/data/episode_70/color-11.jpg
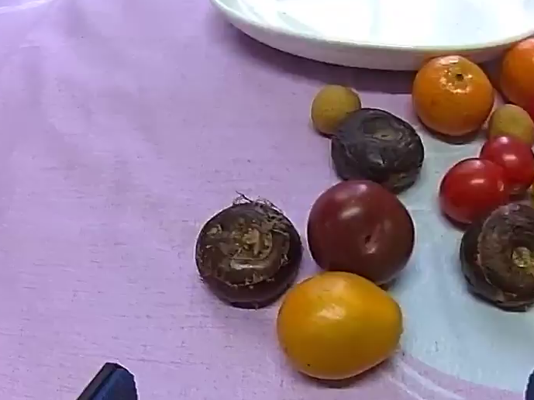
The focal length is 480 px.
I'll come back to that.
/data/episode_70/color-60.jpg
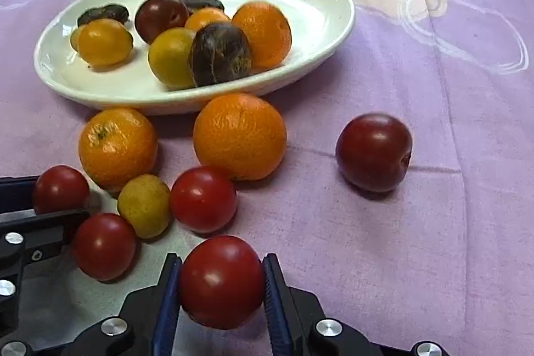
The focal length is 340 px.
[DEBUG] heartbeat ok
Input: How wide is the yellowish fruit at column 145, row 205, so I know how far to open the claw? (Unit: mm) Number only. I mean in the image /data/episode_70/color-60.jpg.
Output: 24
